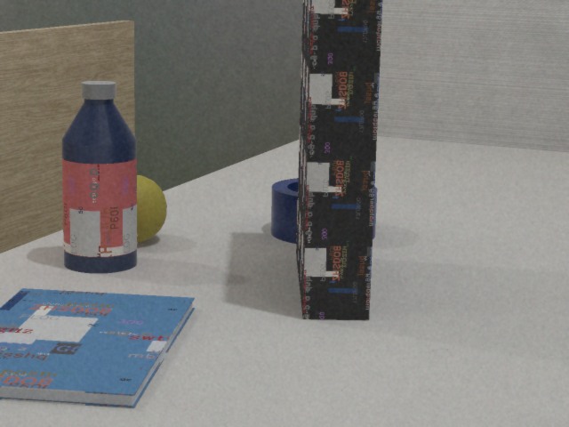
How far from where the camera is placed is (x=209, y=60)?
3.70 meters

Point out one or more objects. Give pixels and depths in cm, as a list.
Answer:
- bottle [100, 185]: 100.4 cm

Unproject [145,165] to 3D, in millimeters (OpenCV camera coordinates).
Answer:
(-459, -157, 3818)

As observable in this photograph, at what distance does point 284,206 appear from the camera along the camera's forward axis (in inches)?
44.98

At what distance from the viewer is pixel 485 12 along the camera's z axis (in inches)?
67.40

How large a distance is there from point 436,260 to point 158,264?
261 mm

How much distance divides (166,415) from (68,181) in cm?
35.3

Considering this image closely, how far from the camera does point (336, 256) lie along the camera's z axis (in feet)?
2.94

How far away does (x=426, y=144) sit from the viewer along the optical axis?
174.6 cm

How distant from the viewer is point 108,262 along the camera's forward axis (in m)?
1.02

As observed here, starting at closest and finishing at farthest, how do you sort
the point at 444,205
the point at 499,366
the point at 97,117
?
the point at 499,366 → the point at 97,117 → the point at 444,205

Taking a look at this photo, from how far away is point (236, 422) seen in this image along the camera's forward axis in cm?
70.9

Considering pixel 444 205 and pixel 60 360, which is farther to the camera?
pixel 444 205

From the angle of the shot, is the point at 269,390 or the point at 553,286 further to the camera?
the point at 553,286

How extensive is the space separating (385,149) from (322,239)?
813 millimetres

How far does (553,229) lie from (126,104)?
946 mm

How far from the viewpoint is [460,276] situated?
3.417 ft

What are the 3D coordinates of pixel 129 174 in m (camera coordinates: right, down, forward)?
(-0.136, -0.034, 1.019)
